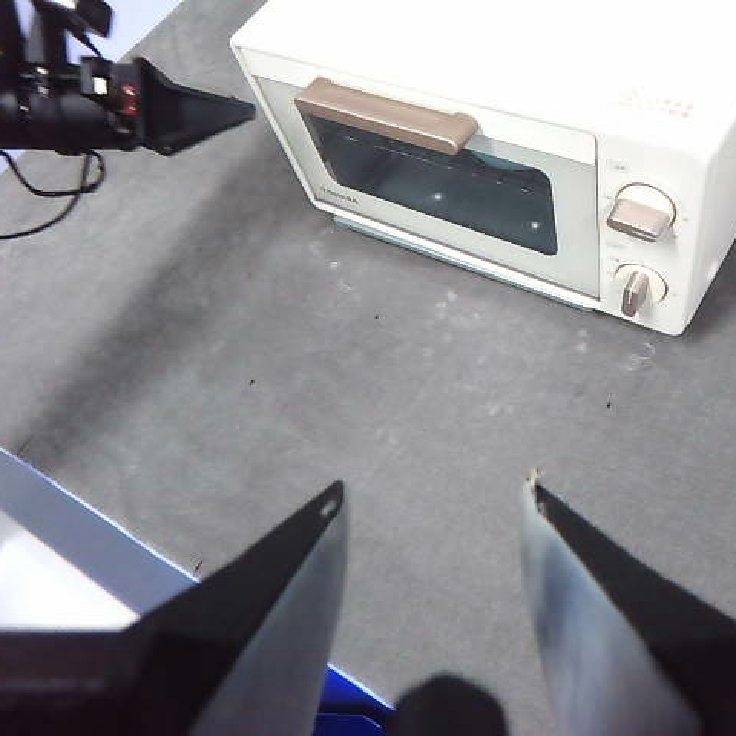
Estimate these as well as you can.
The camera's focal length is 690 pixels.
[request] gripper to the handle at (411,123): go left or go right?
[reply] I'd say left.
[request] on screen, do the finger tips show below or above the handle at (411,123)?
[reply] In the photo, the finger tips are below the handle at (411,123).
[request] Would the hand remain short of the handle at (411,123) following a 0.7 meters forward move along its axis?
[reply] No.
